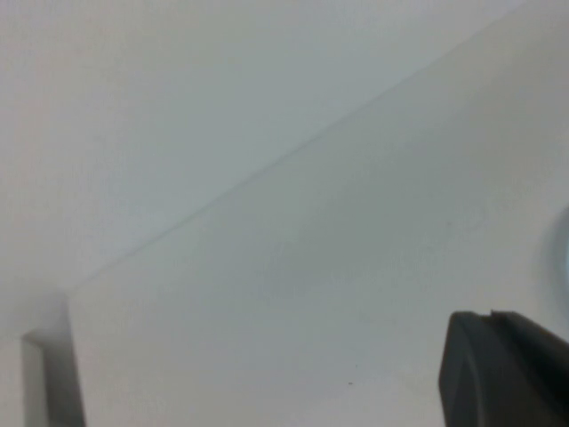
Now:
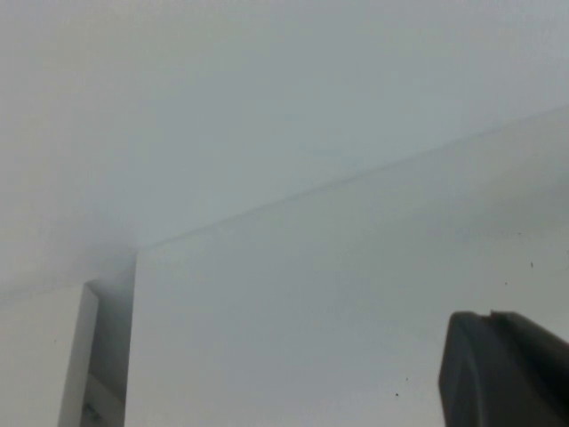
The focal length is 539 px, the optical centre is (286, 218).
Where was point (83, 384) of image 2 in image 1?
out of view
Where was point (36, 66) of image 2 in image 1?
out of view
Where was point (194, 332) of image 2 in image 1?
[141, 368]
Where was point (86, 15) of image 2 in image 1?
out of view
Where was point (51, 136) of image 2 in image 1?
out of view
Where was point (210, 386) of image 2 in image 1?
out of view
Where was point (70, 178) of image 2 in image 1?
out of view
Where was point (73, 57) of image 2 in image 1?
out of view
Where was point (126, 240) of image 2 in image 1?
[52, 287]
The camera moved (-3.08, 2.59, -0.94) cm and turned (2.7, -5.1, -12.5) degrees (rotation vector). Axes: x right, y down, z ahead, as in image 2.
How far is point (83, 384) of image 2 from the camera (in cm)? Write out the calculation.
Same point in image 1: out of view, so can't triangulate
Depth by eye ~ 54.2 cm
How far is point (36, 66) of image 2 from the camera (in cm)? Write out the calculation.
Same point in image 1: out of view, so can't triangulate
Depth by eye ~ 44.6 cm
